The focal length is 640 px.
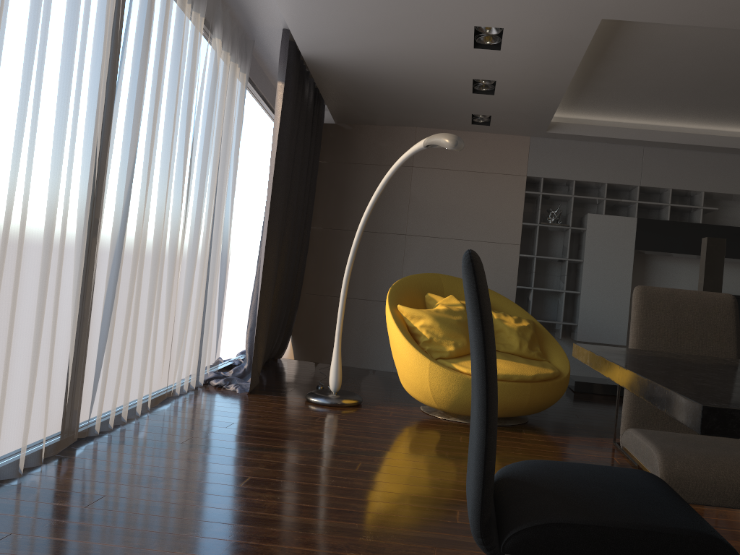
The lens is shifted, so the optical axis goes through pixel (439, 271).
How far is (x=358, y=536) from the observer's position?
2.20 meters

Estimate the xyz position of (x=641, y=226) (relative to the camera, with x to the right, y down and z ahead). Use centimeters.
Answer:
(201, -45, 634)

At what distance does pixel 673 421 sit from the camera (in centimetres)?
220

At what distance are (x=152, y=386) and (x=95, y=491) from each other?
4.79 ft

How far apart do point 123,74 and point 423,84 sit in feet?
8.24

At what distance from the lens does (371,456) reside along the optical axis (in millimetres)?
3236

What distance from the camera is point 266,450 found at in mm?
3160

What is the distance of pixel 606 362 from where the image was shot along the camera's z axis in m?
1.44

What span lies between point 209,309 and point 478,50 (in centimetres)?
264

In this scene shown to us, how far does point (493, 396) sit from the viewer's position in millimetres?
1190

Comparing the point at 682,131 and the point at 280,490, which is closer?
the point at 280,490

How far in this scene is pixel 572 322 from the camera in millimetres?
6579

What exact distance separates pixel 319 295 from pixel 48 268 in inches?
173

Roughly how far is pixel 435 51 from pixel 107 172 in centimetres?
233

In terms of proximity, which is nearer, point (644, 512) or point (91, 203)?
point (644, 512)

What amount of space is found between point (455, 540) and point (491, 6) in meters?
2.81

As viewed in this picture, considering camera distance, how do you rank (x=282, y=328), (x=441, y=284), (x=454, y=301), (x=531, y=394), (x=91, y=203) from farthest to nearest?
(x=282, y=328) > (x=441, y=284) > (x=454, y=301) > (x=531, y=394) > (x=91, y=203)

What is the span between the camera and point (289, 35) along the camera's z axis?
4.71 metres

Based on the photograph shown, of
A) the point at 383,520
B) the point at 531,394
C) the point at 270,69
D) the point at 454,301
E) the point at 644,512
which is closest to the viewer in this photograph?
the point at 644,512

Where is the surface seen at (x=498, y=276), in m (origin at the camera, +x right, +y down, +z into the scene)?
(0.59, 0.05, 6.39)

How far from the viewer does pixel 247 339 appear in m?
4.94

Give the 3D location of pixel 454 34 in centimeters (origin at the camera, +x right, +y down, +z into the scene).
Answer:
(10, -150, 404)

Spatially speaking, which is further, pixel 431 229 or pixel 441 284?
pixel 431 229
